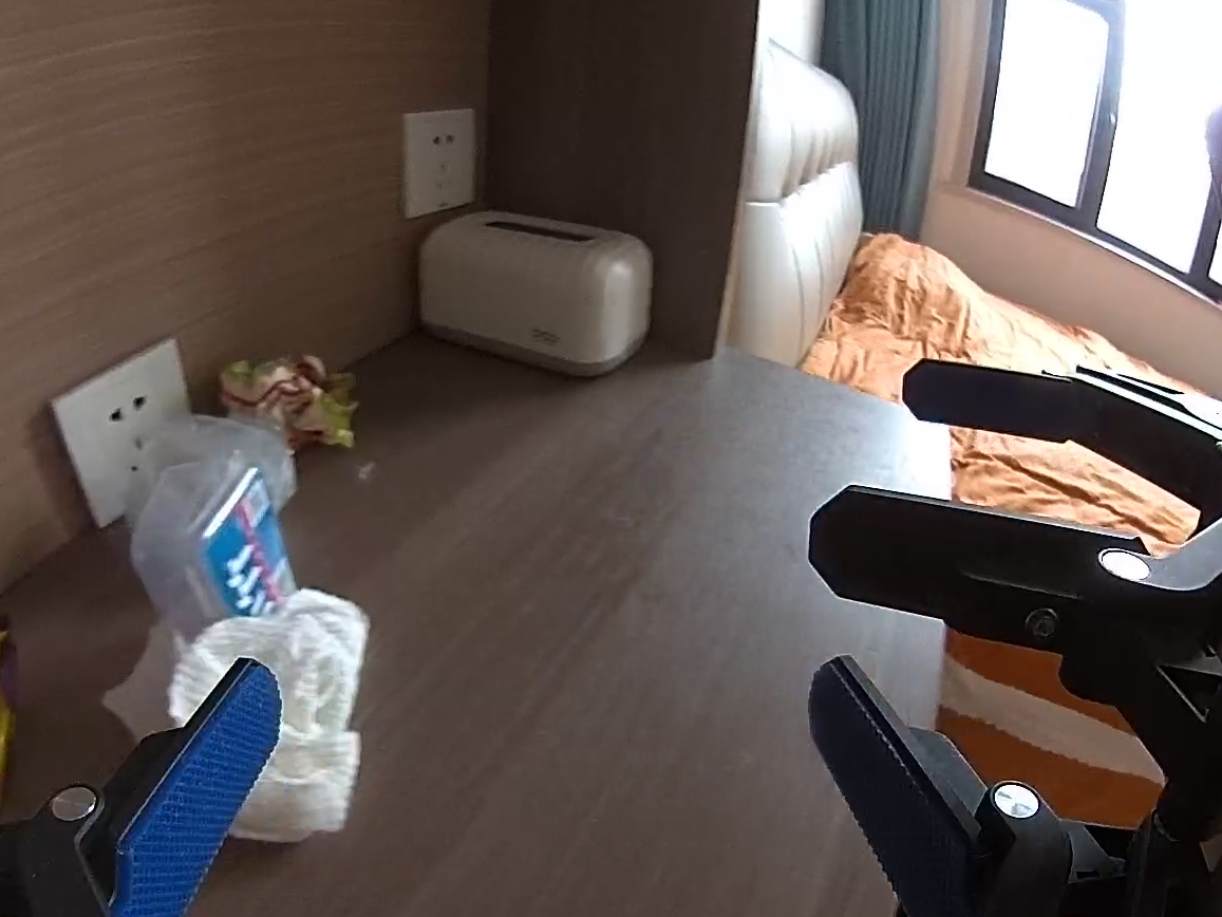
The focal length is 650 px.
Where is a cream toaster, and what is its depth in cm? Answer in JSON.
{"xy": [538, 289], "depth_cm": 45.2}
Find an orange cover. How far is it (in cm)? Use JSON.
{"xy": [1023, 330], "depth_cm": 152.2}
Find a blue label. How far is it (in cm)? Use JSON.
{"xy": [222, 549], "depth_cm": 21.2}
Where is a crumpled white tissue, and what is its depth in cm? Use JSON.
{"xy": [296, 714], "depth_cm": 20.8}
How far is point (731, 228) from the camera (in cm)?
45.8
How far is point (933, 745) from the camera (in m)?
0.079
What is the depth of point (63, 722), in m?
0.220
